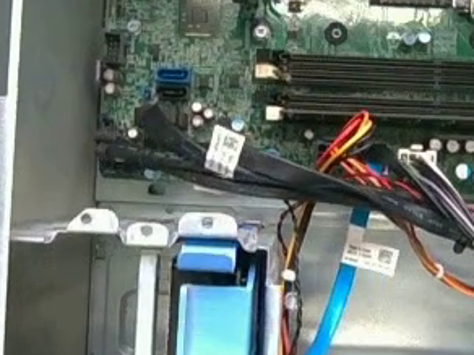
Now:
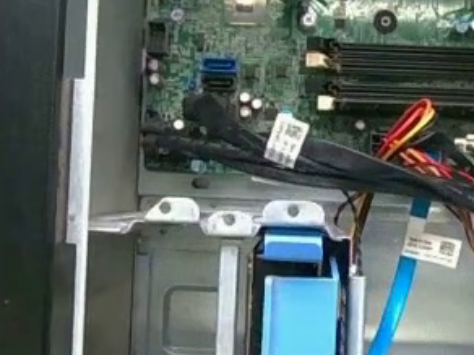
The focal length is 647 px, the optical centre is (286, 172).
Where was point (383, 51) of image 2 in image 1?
[332, 62]
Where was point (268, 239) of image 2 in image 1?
[184, 249]
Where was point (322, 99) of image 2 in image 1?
[270, 110]
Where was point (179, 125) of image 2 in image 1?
[133, 134]
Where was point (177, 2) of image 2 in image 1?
[134, 13]
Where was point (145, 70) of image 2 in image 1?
[100, 80]
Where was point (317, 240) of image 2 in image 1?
[230, 251]
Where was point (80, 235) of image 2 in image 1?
[1, 246]
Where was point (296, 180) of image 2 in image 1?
[236, 189]
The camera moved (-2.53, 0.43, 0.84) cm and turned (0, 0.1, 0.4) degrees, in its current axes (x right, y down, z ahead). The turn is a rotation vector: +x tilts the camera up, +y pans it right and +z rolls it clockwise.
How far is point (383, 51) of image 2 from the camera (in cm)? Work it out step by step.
Match in image 1: (332, 62)
Lens distortion: small
With the camera's turn undone = (332, 62) rotated by (0, -0.1, -0.4) degrees = (330, 62)
Shift in x = 330 - 383 = -53 px
Pixels from centre = 330 - 286 = 44 px
Depth = (focal length · move right - pixels from centre · move ahead) / shift = (647 · (-2.53) - 44 · 0.84) / (-53) = (-1636.91 - 36.96) / (-53) = -1673.87 / (-53) = 31.6 cm
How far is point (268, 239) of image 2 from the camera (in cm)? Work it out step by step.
Match in image 1: (184, 249)
Lens distortion: small
With the camera's turn undone = (184, 249) rotated by (0, -0.1, -0.4) degrees = (183, 250)
Shift in x = 183 - 268 = -85 px
Pixels from centre = 183 - 286 = -103 px
Depth = (focal length · move right - pixels from centre · move ahead) / shift = (647 · (-2.53) - (-103) · 0.84) / (-85) = (-1636.91 - (-86.52)) / (-85) = -1550.39 / (-85) = 18.2 cm
